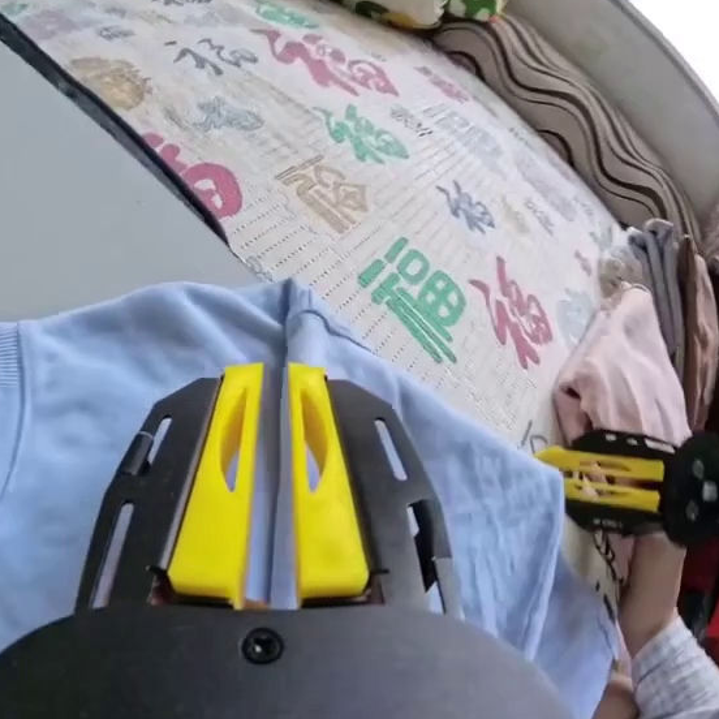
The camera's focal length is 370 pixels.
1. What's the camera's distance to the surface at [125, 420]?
15.2 centimetres
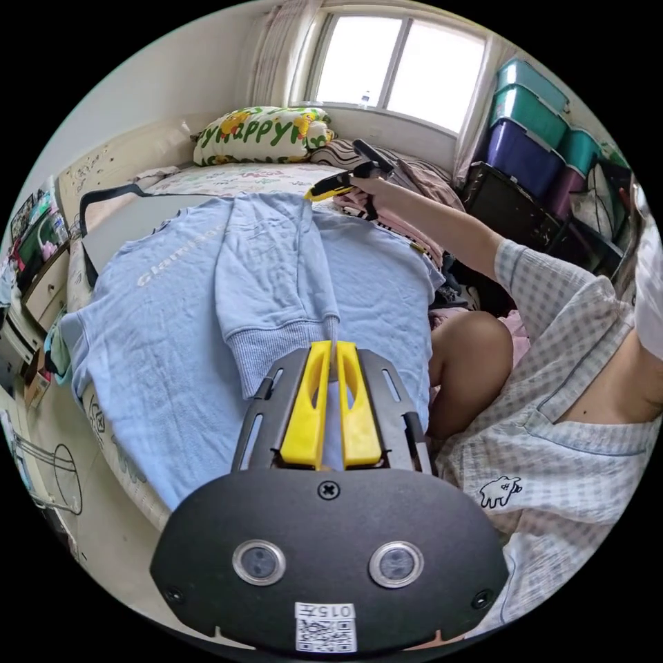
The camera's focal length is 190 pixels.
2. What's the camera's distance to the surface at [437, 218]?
27.5 centimetres
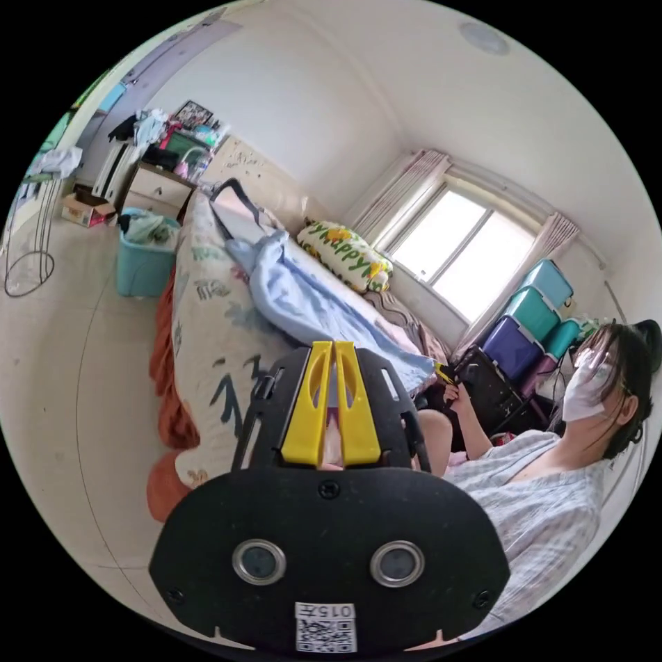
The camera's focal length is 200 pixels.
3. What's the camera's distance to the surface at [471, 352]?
112.6 centimetres
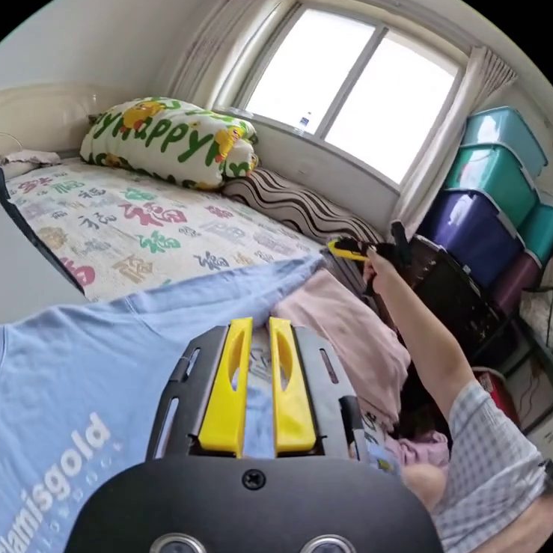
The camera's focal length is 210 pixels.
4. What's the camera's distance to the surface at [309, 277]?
52.6 centimetres
